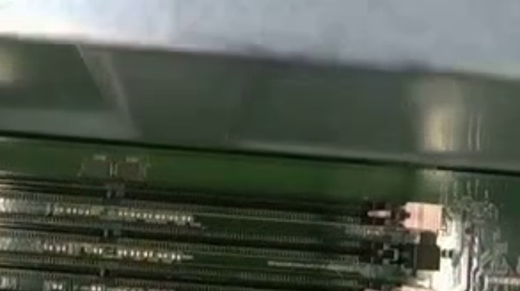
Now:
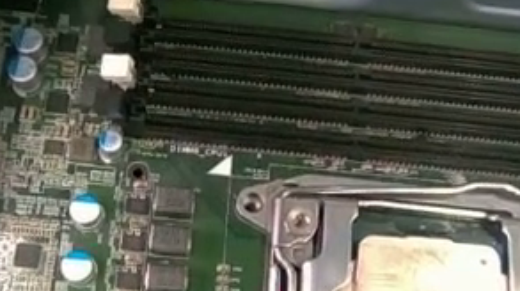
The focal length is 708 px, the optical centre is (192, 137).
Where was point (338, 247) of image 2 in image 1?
out of view
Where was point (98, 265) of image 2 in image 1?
out of view
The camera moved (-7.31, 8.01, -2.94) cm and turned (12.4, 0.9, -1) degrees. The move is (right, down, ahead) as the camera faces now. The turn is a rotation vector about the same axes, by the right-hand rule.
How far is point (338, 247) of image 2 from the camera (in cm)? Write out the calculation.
Match in image 1: out of view, so can't triangulate
Depth ≈ 18.6 cm
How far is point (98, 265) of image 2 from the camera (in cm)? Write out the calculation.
Match in image 1: out of view, so can't triangulate
Depth ≈ 18.7 cm
